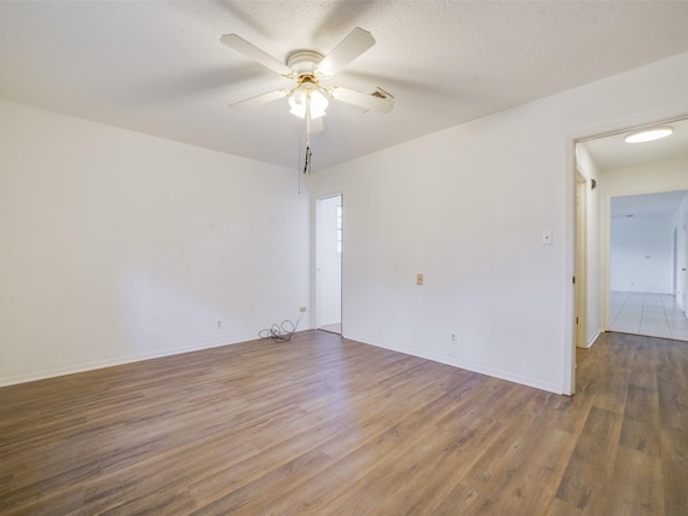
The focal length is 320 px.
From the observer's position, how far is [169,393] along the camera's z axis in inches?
105

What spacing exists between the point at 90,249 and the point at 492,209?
4035 mm

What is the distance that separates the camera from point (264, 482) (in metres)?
1.61

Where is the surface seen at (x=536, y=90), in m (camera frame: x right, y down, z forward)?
(1.57, -1.37, 2.57)

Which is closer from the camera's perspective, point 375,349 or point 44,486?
point 44,486

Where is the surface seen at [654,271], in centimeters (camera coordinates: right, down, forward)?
(971, 42, 976)

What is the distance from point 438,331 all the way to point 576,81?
99.6 inches

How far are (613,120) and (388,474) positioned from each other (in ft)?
9.57

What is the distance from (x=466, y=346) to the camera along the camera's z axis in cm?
321

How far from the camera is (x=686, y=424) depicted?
2107 mm

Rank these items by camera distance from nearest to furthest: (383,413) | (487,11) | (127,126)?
1. (487,11)
2. (383,413)
3. (127,126)

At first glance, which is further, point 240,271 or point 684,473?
point 240,271

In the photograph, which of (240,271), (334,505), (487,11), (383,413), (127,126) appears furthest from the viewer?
(240,271)

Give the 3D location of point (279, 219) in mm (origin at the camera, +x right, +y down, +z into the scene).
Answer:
(-969, -581, 4799)

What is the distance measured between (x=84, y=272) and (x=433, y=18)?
12.3 feet

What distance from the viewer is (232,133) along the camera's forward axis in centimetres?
353

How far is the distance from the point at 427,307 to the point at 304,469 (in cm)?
227

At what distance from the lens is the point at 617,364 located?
3320 millimetres

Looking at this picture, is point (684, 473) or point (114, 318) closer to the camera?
point (684, 473)

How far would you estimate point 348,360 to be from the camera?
352 cm

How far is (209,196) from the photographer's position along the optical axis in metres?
4.09

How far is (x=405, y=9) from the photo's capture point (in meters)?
1.74

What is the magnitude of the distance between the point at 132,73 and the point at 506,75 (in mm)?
2788
